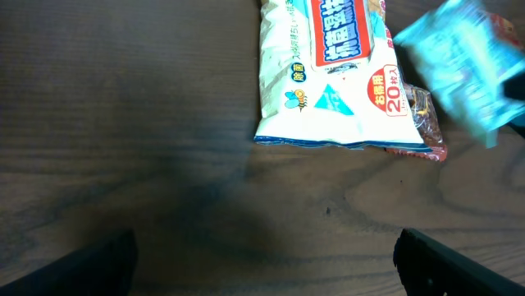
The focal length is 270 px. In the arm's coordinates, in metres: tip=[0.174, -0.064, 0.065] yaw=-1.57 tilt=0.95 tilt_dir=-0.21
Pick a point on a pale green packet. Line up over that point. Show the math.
Pale green packet: at (465, 62)
Spot straight below the gripper: (227, 258)
Gap right in the image ≈ 0.179 m
Gap up in the image ≈ 0.151 m
Image right, in the arm's axes = (cos(yaw), sin(yaw)) = (cos(-1.57), sin(-1.57)) = (0.001, -1.000)
Image up, in the arm's axes = (-sin(yaw), cos(yaw)) = (1.000, 0.001)
Move = gap right × image right + gap up × image up = 0.179 × (0.001, -1.000) + 0.151 × (1.000, 0.001) = (0.151, -0.179) m
Target = tip + move = (0.174, -0.064) + (0.151, -0.179) = (0.325, -0.243) m
Distance to move = √(0.151² + (-0.179)²) = 0.234 m
Lined up to begin with (within 0.02 m)? 0.234 ≥ 0.02, so no
